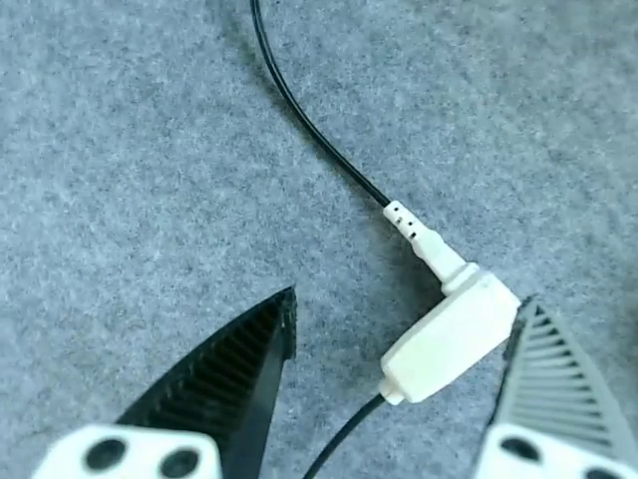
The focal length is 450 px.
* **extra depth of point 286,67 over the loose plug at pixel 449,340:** 3 centimetres
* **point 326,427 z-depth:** 17 centimetres
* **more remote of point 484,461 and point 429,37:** point 429,37
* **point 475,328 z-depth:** 14 centimetres
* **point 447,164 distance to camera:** 16 centimetres
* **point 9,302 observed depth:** 18 centimetres
